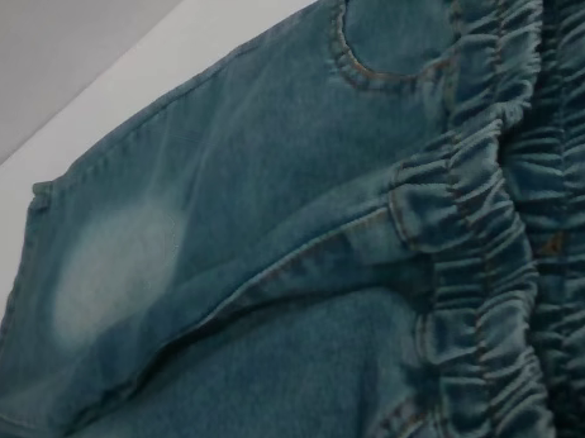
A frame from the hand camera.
How far from the camera would you say the surface at x=286, y=52 is? [mm] Around 396 millimetres.
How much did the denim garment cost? The photo doesn't show its price, so I can't tell.
i need the depth for the surface at x=100, y=346
[mm] Around 399 millimetres.
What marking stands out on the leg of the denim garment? A pale faded patch
How do the gathered waistband near x=527, y=229 and the surface at x=142, y=186 compare, which is closer to the camera? The gathered waistband near x=527, y=229.
For this image, is the surface at x=66, y=428 less than 640 millimetres away from the camera? True or false? True.
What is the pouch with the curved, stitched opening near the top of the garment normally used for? Storage
